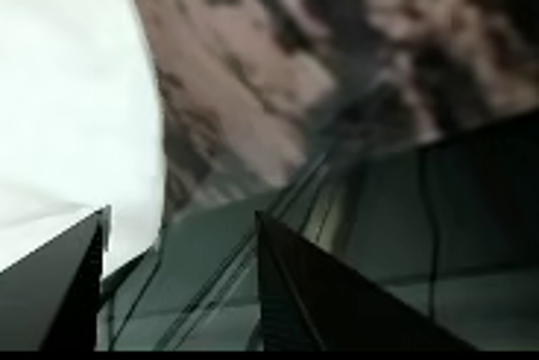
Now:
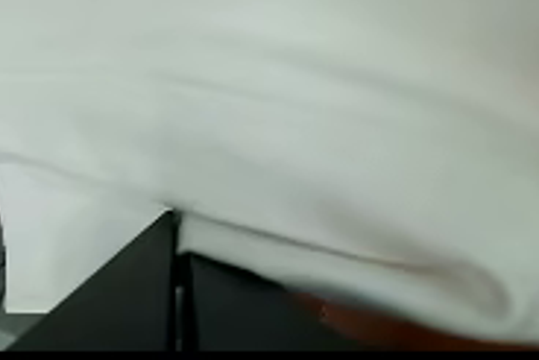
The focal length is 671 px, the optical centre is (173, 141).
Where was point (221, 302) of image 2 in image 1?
on the gripper
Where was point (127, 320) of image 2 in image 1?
on the gripper
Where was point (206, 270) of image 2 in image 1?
on the gripper
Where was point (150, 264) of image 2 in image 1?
on the gripper
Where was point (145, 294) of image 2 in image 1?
on the gripper
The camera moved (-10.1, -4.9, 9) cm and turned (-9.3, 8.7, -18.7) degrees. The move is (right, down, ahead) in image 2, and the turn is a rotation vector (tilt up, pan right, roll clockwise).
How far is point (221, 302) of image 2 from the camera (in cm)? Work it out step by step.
Match in image 1: it moves with the camera, so can't triangulate
Estimated depth ≈ 13.9 cm
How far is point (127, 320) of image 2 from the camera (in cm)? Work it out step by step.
Match in image 1: it moves with the camera, so can't triangulate
Estimated depth ≈ 13.3 cm
